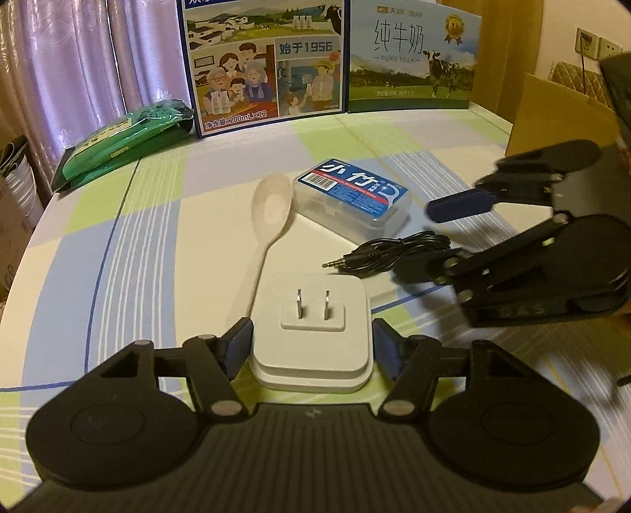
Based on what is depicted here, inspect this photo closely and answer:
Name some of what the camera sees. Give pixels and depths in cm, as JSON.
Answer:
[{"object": "white plug", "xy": [311, 335], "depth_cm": 13.2}, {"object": "milk cartons", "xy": [268, 63], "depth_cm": 32.8}, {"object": "spoon", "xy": [268, 221], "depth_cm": 23.4}, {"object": "table", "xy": [118, 256], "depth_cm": 21.1}]

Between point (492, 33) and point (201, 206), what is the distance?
0.822 metres

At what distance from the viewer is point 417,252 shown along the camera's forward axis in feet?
0.641

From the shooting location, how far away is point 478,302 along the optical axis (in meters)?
0.109

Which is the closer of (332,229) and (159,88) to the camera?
(332,229)

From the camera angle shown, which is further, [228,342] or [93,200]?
[93,200]

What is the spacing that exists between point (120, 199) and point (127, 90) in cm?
104.3

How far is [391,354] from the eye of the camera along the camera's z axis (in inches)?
4.29

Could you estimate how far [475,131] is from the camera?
1.292 feet

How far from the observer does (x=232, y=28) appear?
0.277 meters

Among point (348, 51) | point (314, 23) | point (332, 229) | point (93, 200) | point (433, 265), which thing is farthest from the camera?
point (348, 51)

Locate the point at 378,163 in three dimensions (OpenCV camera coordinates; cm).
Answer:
(7.1, -9.7, 30.7)

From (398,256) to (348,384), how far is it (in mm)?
99

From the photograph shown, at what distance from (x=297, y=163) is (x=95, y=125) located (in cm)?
122.6

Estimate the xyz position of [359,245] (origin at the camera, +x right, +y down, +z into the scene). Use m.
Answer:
(0.034, -0.005, 0.219)

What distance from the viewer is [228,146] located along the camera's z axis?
1.129 feet

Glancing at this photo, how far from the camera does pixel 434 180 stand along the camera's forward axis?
0.935ft

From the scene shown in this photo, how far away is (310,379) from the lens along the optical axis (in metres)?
0.127
